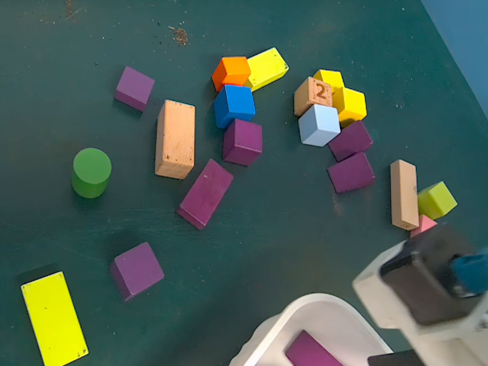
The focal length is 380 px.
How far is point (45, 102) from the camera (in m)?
0.335
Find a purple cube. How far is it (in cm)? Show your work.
Position in the image: (134, 269)
Edge pixels: (115, 281), (157, 260)
Apparent size = √((157 - 115)² + (281 - 260)²) = 47 px
Physical size ≈ 3.4 cm
Depth = focal length · physical size / apparent size = 380 · 3.4 / 47 = 27.5 cm
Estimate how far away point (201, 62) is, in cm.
40.9
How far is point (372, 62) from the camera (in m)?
0.513
